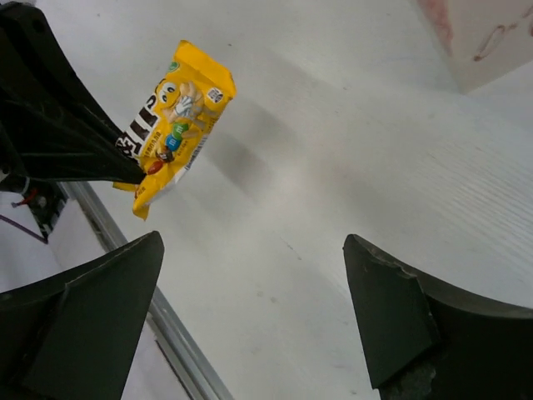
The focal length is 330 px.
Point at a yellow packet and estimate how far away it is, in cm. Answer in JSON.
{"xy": [169, 131], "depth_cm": 21.9}
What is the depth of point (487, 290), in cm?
21.7
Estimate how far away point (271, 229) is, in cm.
31.4
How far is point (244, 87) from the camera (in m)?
0.346
